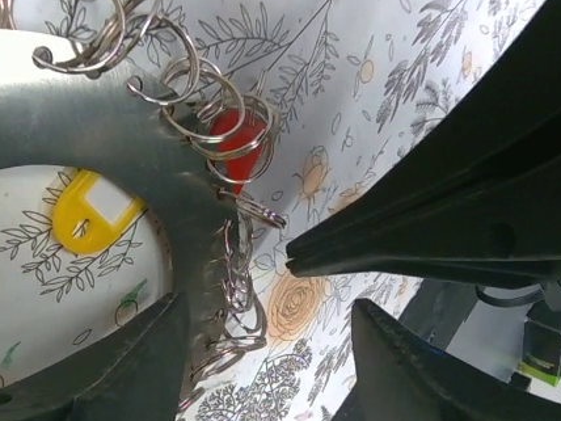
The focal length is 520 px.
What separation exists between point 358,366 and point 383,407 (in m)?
0.029

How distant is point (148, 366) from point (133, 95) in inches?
2.66

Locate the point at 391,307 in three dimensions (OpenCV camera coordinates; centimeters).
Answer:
(6.7, 5.8, 30.7)

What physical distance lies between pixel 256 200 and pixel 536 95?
101mm

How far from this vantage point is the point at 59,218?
0.125m

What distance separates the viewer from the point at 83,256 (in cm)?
13.4

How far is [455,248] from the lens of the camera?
0.125 meters

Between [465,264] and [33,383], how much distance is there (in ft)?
0.397

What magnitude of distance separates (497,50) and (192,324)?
24.8 cm

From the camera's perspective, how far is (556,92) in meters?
0.096

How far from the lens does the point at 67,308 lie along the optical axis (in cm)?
13.5

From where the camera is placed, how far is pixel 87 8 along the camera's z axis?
11.7 centimetres

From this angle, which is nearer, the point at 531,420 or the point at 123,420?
the point at 531,420

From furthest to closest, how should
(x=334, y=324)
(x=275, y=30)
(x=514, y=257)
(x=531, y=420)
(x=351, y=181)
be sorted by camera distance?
(x=334, y=324), (x=351, y=181), (x=275, y=30), (x=514, y=257), (x=531, y=420)

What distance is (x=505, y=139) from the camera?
110 millimetres

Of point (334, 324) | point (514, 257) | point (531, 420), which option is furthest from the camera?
point (334, 324)

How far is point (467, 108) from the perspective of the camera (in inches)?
4.76

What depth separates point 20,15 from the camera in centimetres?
10.7

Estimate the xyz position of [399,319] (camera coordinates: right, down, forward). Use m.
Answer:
(0.075, 0.069, 0.323)

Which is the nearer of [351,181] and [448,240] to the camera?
[448,240]

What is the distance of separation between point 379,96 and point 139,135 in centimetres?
12.3

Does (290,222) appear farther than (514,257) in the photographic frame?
Yes

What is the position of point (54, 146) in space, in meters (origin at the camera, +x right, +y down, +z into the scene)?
(-0.052, -0.015, 0.119)
